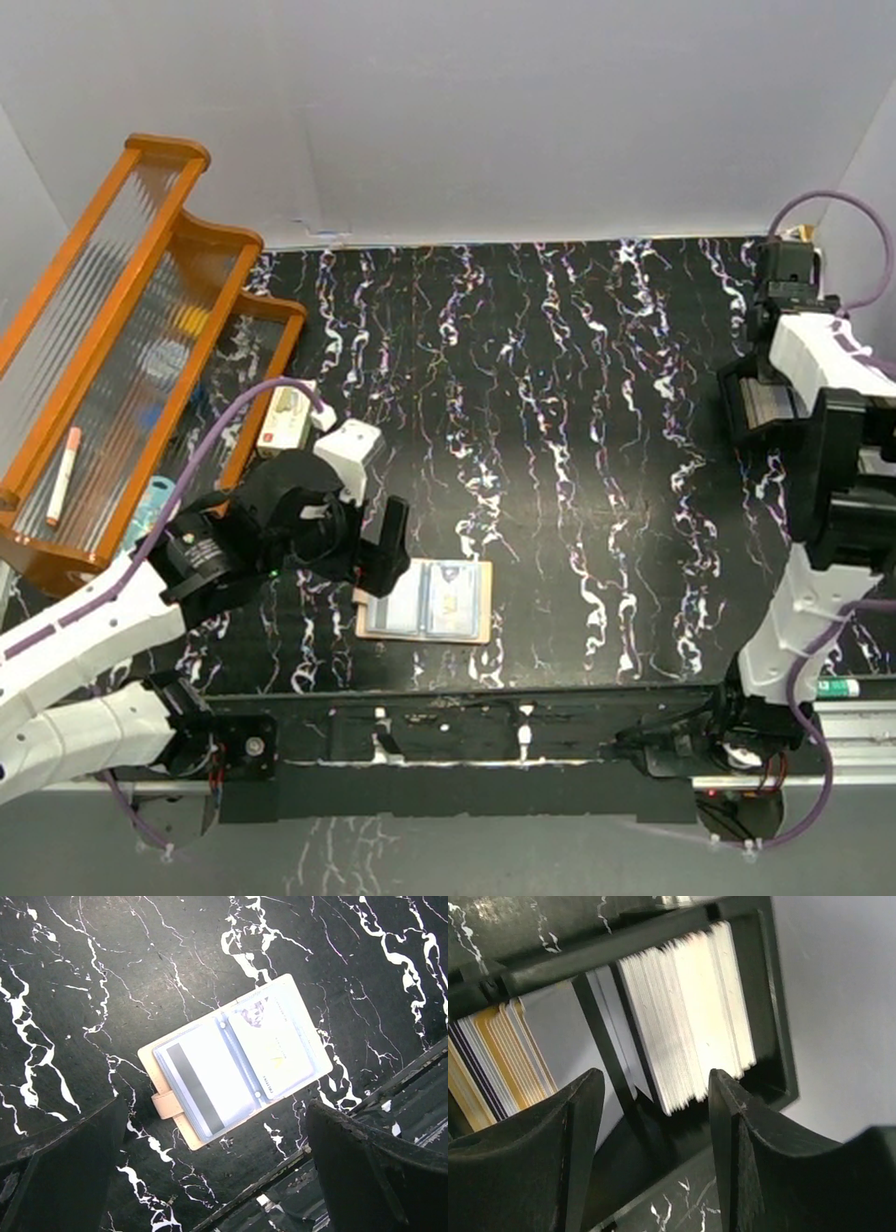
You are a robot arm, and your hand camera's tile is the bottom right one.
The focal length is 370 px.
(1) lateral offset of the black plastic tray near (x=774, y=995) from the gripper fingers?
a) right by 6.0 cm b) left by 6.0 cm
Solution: a
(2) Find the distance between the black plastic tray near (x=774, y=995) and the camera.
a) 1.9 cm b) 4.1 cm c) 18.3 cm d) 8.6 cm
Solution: c
